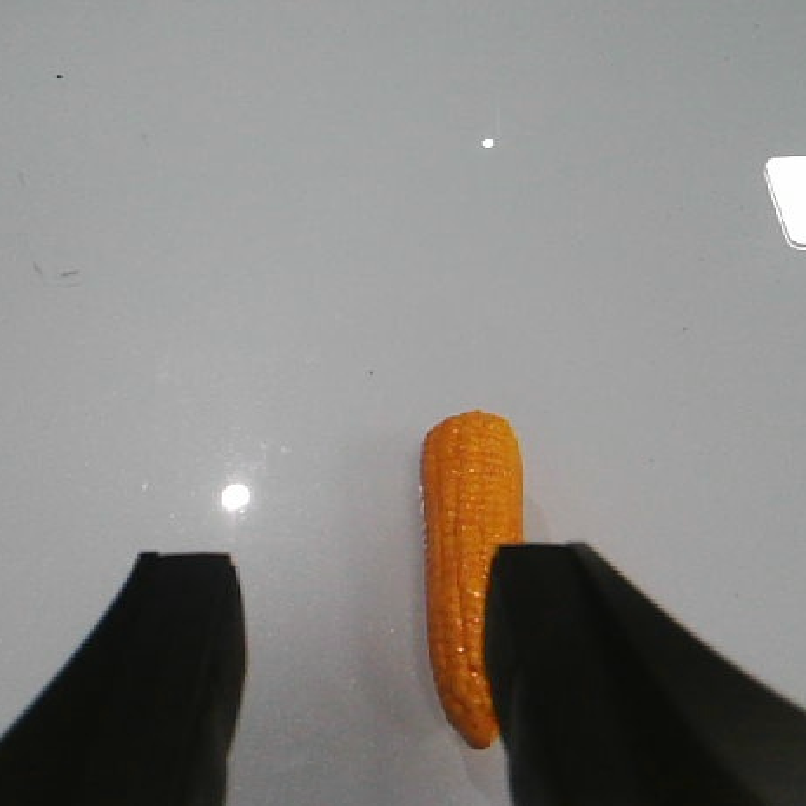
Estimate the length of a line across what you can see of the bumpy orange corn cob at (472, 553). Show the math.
Physical span ~ 13.2 cm
Edges: (472, 412), (472, 746)
Apparent span = 746 - 412 = 334 px
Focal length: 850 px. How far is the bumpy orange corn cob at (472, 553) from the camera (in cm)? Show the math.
Distance from the camera = focal length * physical span / apparent span = 850 * 13.2 / 334 = 33.6 cm
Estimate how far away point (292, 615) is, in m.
0.369
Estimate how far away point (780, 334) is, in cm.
43.2
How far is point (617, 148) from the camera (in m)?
0.530
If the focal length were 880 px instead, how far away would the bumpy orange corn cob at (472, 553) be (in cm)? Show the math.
Distance from the camera = focal length * physical span / apparent span = 880 * 13.2 / 334 = 34.8 cm
